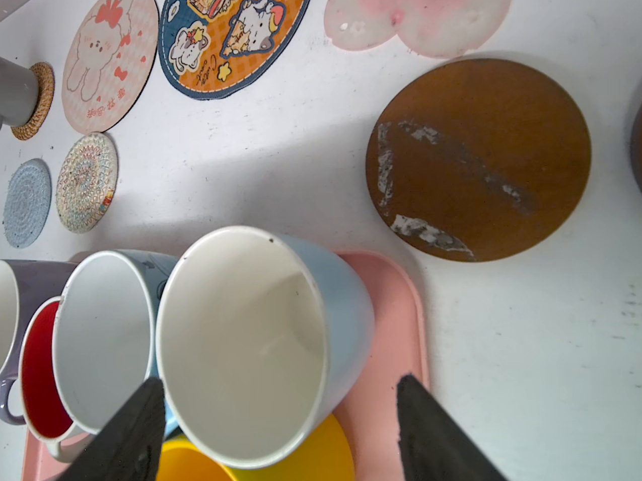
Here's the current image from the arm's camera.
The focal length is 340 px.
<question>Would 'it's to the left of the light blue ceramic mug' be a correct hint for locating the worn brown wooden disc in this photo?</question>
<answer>No</answer>
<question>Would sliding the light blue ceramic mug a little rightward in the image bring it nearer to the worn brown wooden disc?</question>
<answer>Yes</answer>
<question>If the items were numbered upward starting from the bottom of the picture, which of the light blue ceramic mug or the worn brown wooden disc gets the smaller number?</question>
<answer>The light blue ceramic mug</answer>
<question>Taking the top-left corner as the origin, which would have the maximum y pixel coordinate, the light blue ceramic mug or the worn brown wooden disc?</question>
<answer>The light blue ceramic mug</answer>
